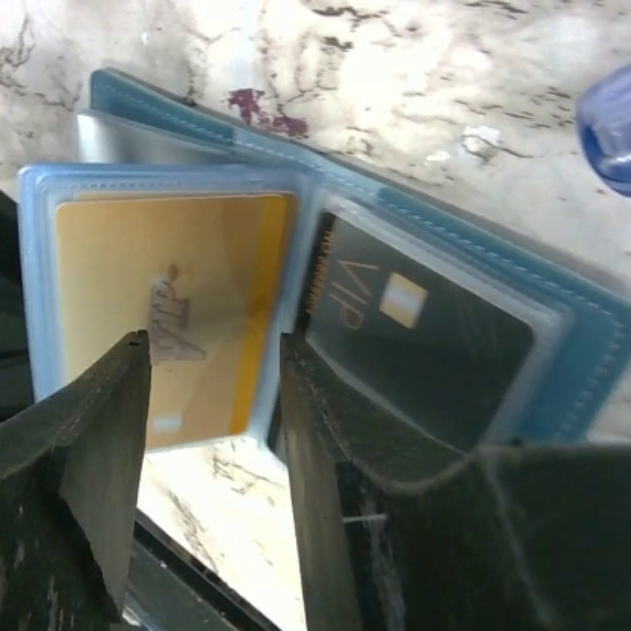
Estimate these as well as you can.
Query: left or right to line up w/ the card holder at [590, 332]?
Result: right
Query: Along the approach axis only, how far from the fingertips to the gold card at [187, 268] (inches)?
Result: 0.5 in
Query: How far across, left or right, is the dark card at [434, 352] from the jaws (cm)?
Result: right: 4.9 cm
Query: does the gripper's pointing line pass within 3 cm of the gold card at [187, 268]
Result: yes
